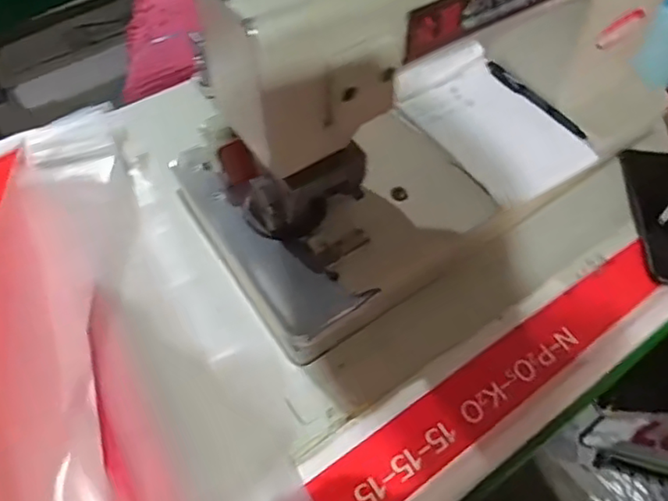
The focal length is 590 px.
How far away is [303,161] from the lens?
442mm

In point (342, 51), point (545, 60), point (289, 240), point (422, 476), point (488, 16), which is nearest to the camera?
point (342, 51)

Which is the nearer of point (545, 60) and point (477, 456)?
point (477, 456)

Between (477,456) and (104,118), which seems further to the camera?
(104,118)

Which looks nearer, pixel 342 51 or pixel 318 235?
pixel 342 51

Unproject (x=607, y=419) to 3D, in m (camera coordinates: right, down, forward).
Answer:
(0.501, 0.304, 1.117)

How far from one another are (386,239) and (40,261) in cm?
27.6

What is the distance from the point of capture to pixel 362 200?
0.533 meters

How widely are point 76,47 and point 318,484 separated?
1546 millimetres

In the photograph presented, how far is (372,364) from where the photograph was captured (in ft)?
1.685

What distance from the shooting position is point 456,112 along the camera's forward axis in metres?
0.599

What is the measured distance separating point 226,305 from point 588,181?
420mm

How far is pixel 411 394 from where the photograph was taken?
501mm

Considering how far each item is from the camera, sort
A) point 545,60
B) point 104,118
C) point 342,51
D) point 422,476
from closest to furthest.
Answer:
point 342,51, point 422,476, point 545,60, point 104,118

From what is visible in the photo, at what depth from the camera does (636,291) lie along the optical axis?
0.551m

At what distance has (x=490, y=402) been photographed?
1.633 feet

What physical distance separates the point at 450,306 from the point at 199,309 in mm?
224

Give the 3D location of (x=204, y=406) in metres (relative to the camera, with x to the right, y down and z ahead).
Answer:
(-0.102, 0.121, 0.486)

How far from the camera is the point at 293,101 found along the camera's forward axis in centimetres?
37.1

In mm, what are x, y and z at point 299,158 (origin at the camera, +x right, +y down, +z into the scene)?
(-26, -70, 432)

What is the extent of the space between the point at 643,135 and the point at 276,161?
44.8cm

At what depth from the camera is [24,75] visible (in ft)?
5.249

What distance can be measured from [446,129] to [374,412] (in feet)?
0.908
